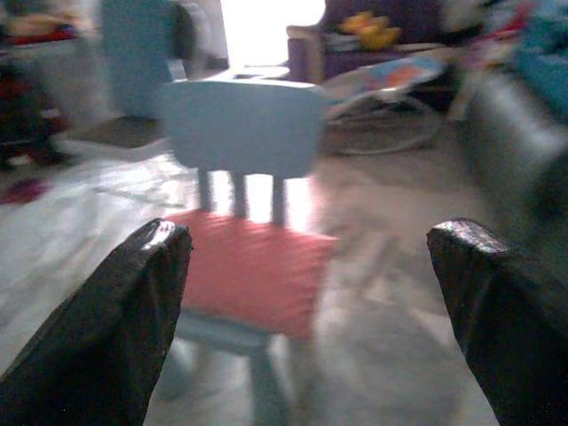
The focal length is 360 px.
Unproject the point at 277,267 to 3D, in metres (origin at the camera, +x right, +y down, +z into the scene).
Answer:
(-0.013, 0.103, 0.637)

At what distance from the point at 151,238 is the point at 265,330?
1.723 ft

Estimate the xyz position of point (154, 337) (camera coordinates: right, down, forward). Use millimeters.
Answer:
(-28, 28, 77)

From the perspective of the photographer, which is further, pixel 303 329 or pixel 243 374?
pixel 243 374

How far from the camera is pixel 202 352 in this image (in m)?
0.894

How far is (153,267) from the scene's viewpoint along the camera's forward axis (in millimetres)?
75

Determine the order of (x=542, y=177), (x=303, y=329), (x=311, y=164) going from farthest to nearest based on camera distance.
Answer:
(x=542, y=177)
(x=311, y=164)
(x=303, y=329)

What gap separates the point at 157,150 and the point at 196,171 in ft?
0.925

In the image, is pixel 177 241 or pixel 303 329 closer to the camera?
pixel 177 241

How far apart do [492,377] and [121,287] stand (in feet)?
0.254

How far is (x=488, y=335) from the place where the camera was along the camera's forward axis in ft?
0.248

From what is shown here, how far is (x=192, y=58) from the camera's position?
41.83 inches

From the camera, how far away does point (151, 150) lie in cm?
97.9

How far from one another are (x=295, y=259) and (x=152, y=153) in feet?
1.834

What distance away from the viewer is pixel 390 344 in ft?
2.882

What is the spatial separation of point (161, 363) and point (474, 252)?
7.5 centimetres

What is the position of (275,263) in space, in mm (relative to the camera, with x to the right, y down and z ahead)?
(-16, 97, 644)

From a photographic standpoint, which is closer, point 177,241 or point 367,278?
point 177,241

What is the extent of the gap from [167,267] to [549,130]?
3.385ft

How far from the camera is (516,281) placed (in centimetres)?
6.7

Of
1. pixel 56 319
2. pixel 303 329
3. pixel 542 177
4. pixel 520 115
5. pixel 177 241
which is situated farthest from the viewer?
pixel 520 115

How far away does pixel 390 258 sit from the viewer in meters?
1.104

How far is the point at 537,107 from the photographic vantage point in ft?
3.119
